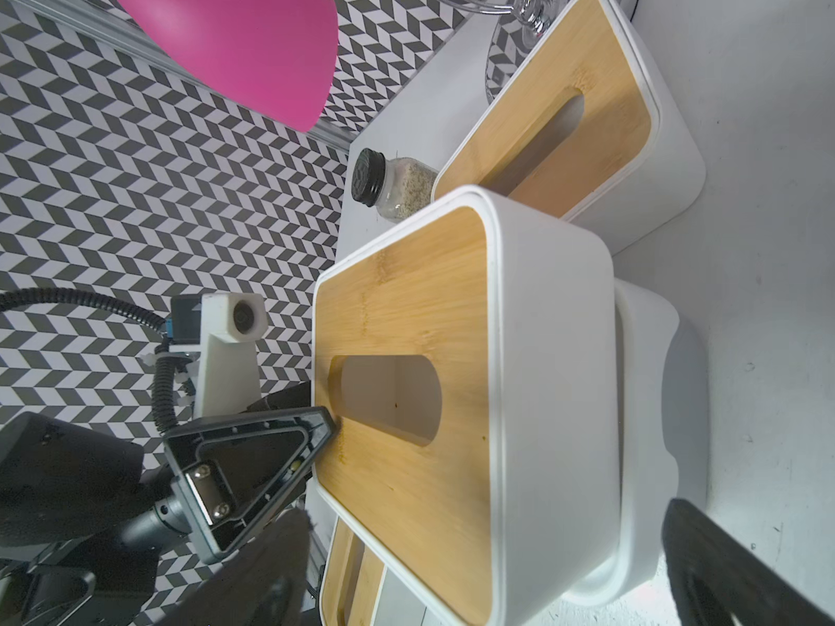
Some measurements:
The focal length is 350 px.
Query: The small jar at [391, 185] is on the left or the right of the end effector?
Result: Left
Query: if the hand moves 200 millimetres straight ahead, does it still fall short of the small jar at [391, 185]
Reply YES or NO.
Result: YES
